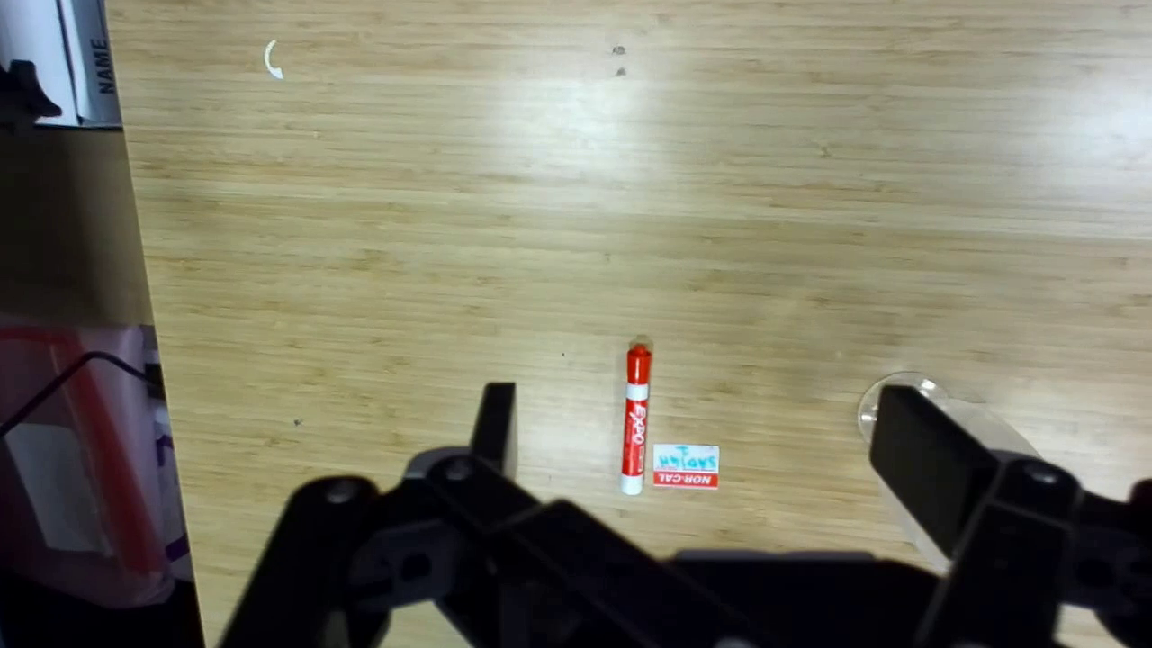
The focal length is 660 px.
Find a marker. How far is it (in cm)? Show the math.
Location: (635, 432)
Edges: (633, 494), (639, 340)
Apparent size = √((639 − 633)² + (494 − 340)²) = 154 px
Physical size ≈ 12.4 cm
Depth = focal length × physical size ÷ apparent size = 660 × 12.4 ÷ 154 = 53.1 cm
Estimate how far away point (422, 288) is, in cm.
51.7
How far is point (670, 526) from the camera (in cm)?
54.7
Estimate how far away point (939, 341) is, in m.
0.467
